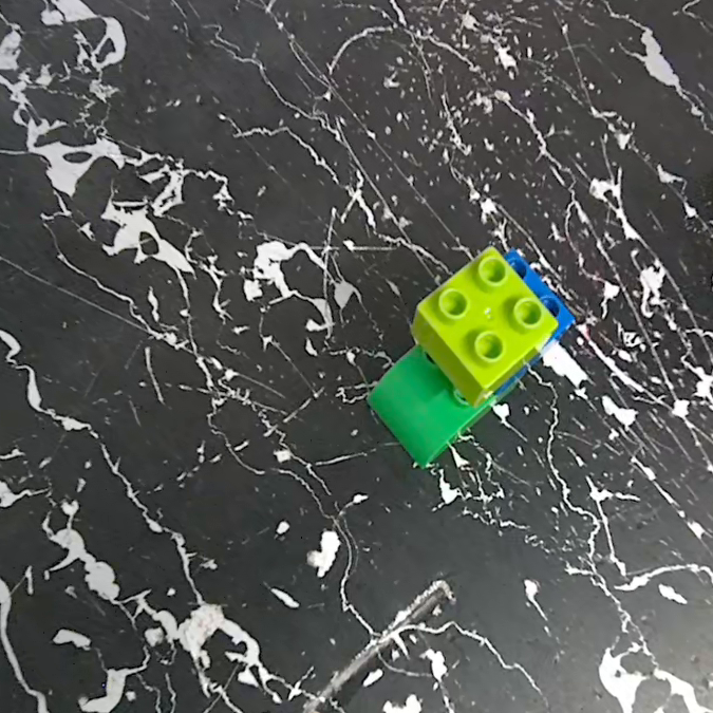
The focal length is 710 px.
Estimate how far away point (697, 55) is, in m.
0.316
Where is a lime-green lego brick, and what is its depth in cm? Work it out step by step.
Position in the image: (482, 321)
Endpoints: (437, 365), (528, 290)
Apparent size = √((528 − 437)² + (365 − 290)²) = 118 px
Actual size ≈ 3.5 cm
Distance from the camera = focal length × actual size / apparent size = 710 × 3.5 / 118 = 21.1 cm
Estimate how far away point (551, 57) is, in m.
0.305
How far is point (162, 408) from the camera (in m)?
0.252
